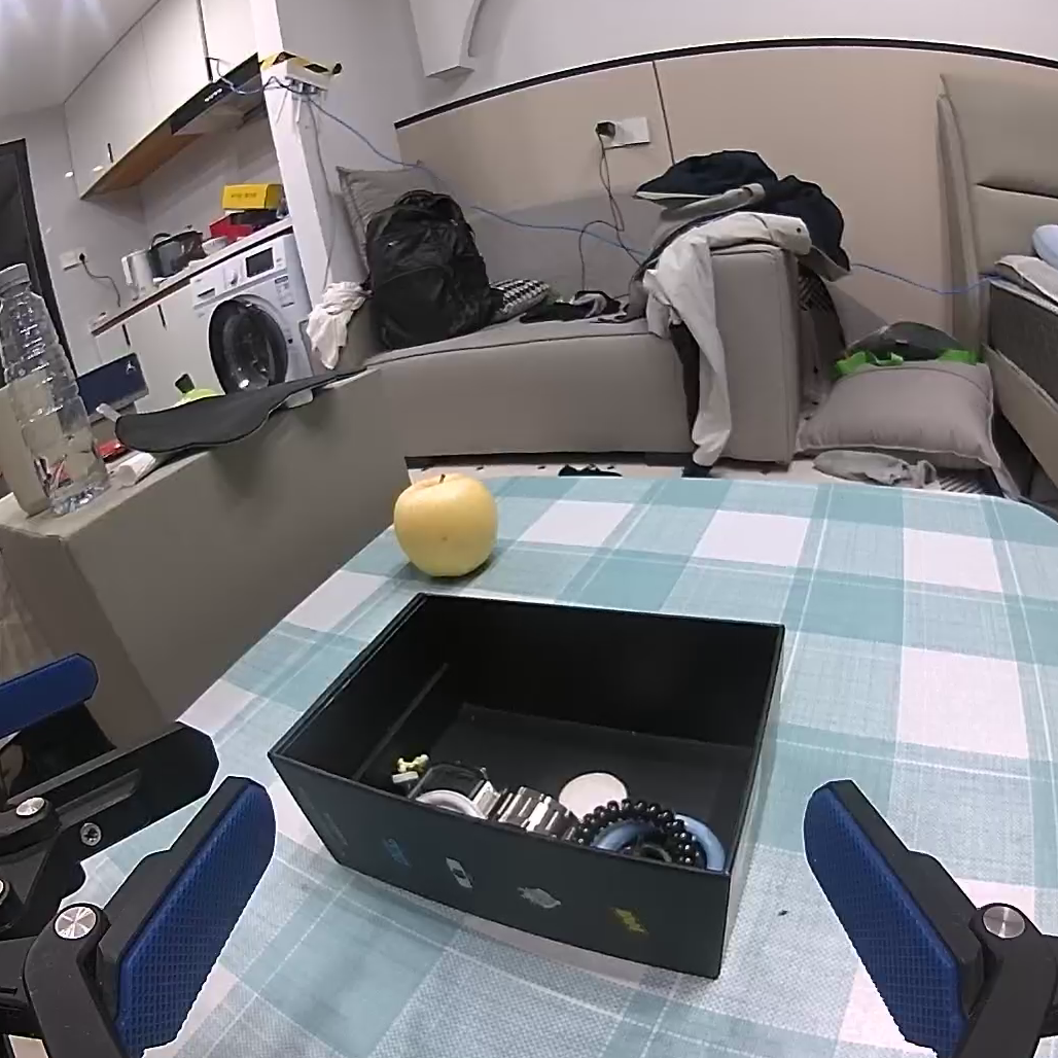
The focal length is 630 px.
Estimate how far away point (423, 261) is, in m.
1.503
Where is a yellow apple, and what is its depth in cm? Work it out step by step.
Pixel: (447, 521)
Edges: (394, 525), (497, 525)
Size in pixels = 497 - 394 = 103 px
Real size ≈ 7.3 cm
Distance from the camera = focal length · real size / size in pixels = 630 · 7.3 / 103 = 44.7 cm
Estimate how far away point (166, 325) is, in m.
2.176
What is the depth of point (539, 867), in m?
0.182
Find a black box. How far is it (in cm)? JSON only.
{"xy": [532, 693], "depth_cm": 31.1}
